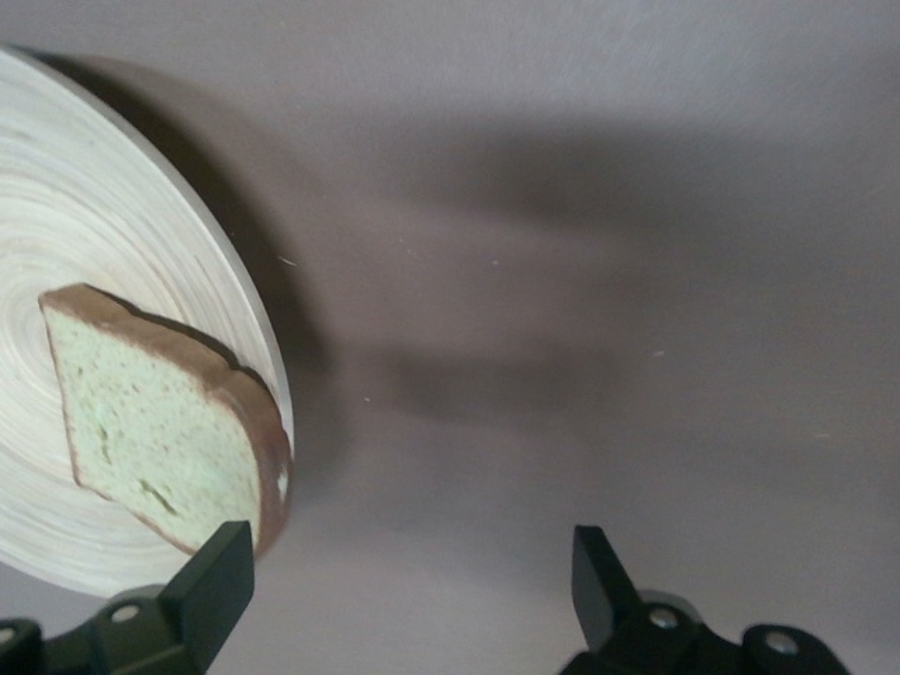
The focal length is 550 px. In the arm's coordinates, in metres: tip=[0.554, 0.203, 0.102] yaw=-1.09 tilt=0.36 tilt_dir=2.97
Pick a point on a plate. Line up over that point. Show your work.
Plate: at (99, 211)
Where the gripper would land: (476, 381)
Offset right in the image ≈ -0.169 m
Offset up in the image ≈ 0.079 m
Image right, in the arm's axes = (cos(yaw), sin(yaw)) = (cos(-1.09), sin(-1.09)) = (0.462, -0.887)
Image up, in the arm's axes = (-sin(yaw), cos(yaw)) = (0.887, 0.462)
Move = offset right × image right + offset up × image up = -0.169 × (0.462, -0.887) + 0.079 × (0.887, 0.462) = (-0.008, 0.186) m
New position = tip + move = (0.554, 0.203) + (-0.008, 0.186) = (0.546, 0.389) m
Length of the move = √((-0.008)² + 0.186²) = 0.186 m
Lined up to begin with (within 0.02 m)? 0.186 ≥ 0.02, so no
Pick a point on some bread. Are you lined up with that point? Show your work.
Bread: at (176, 435)
Where the gripper would land: (476, 381)
Offset right in the image ≈ -0.132 m
Offset up in the image ≈ -0.017 m
Image right, in the arm's axes = (cos(yaw), sin(yaw)) = (cos(-1.09), sin(-1.09)) = (0.462, -0.887)
Image up, in the arm's axes = (-sin(yaw), cos(yaw)) = (0.887, 0.462)
Move = offset right × image right + offset up × image up = -0.132 × (0.462, -0.887) + (-0.017) × (0.887, 0.462) = (-0.076, 0.109) m
New position = tip + move = (0.554, 0.203) + (-0.076, 0.109) = (0.478, 0.312) m
Length of the move = √((-0.076)² + 0.109²) = 0.133 m
Lined up (within 0.02 m)? 0.133 ≥ 0.02, so no
